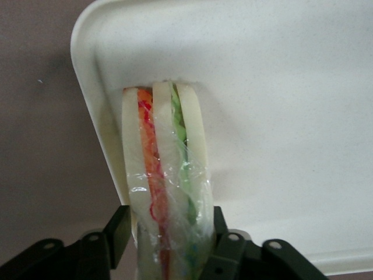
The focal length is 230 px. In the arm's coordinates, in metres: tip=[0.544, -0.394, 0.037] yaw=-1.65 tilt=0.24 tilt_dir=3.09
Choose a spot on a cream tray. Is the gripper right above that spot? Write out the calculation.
Cream tray: pixel (280, 117)
Spot straight below the gripper: (173, 187)
Gap right in the image: about 0.082 m
Gap up in the image: about 0.063 m
Image right, in the arm's axes = (cos(yaw), sin(yaw)) = (cos(-1.65), sin(-1.65)) = (-0.079, -0.997)
Image up, in the arm's axes = (-sin(yaw), cos(yaw)) = (0.997, -0.079)
Move = gap right * image right + gap up * image up = 0.082 * (-0.079, -0.997) + 0.063 * (0.997, -0.079) = (0.056, -0.087) m
Goal = tip + move = (0.544, -0.394) + (0.056, -0.087) = (0.600, -0.481) m
Length of the move = sqrt(0.056^2 + (-0.087)^2) = 0.103 m
Lined up (within 0.02 m)? 0.103 >= 0.02, so no
